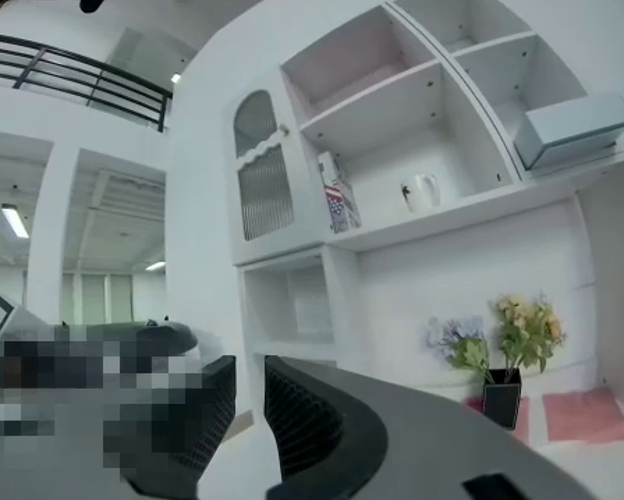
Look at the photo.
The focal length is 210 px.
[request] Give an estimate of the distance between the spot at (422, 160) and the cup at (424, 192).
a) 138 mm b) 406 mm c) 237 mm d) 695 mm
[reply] c
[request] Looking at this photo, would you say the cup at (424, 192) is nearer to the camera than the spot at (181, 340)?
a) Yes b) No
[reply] a
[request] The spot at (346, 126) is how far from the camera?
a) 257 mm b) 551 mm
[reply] b
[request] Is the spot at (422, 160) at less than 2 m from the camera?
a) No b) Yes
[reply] b
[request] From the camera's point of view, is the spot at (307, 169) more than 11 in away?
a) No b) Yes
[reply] b
